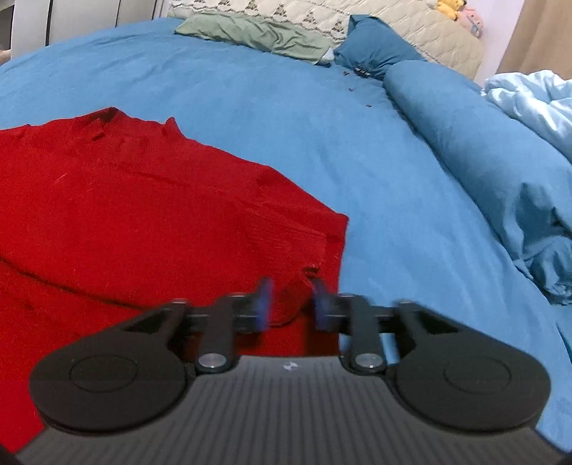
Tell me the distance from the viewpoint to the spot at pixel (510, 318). Depth: 220 mm.
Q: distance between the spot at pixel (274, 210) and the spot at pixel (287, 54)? That's roughly 965 mm.
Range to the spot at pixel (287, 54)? The camera is 867 mm from the spot at pixel (287, 54).
